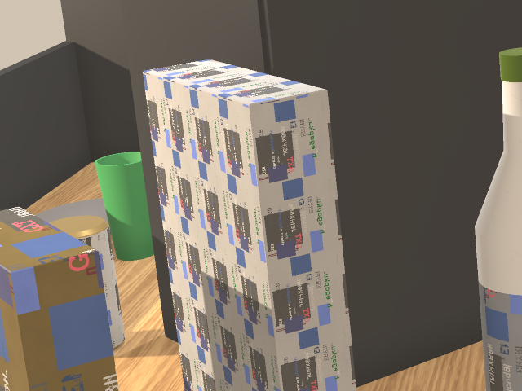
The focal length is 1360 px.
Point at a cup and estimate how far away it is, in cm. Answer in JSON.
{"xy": [126, 204], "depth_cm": 153.0}
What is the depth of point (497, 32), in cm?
115.5
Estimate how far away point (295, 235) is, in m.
0.883
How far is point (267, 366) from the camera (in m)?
0.914
